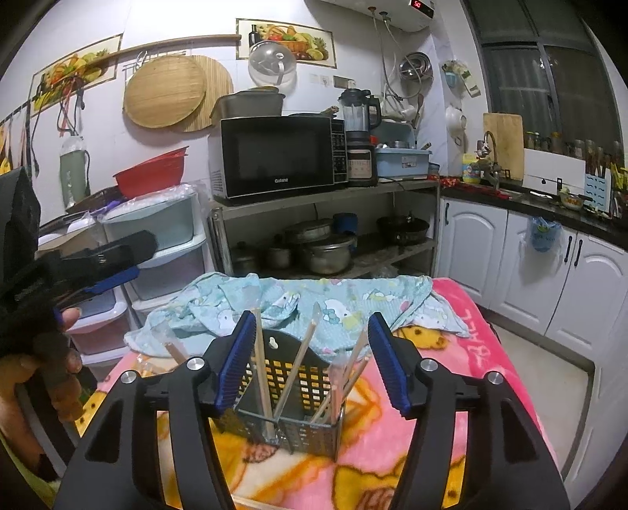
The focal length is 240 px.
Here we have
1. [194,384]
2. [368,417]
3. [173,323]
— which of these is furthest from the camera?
[173,323]

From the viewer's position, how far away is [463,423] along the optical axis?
0.738ft

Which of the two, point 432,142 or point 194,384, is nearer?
point 194,384

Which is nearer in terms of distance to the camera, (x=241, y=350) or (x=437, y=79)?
(x=241, y=350)

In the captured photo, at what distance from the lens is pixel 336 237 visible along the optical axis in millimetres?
1020

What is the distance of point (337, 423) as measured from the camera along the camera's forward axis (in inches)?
7.24

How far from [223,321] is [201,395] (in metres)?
0.465

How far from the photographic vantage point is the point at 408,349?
8.8cm

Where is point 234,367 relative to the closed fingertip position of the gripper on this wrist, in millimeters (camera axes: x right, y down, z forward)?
(-31, 7, -44)

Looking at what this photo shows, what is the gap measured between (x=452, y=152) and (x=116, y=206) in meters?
1.870

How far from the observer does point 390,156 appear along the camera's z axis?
3.395ft

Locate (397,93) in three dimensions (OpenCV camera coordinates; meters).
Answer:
(0.595, -1.135, 1.309)

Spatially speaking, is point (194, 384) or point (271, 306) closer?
point (194, 384)

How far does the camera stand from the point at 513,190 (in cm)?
114.4

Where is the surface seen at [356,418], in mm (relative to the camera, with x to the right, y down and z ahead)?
(64, 228, 283)

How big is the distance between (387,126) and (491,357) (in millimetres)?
1205

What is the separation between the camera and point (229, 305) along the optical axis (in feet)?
1.755

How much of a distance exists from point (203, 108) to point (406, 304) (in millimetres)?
1065

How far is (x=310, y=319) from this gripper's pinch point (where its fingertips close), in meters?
0.341

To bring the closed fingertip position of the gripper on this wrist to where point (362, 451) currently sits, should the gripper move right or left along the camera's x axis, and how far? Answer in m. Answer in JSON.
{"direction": "right", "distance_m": 0.064}

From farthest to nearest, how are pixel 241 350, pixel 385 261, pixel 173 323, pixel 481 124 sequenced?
pixel 481 124 > pixel 385 261 > pixel 173 323 > pixel 241 350

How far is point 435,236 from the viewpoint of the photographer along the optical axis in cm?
130.2

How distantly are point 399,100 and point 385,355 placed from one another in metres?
1.753

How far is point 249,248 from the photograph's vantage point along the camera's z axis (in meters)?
1.060

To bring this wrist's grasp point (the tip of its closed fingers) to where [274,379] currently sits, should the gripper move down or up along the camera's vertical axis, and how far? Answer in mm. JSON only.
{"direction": "down", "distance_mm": 121}

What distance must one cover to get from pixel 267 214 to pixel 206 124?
52.9cm

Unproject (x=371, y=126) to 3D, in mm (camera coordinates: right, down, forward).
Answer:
(259, -565, 905)
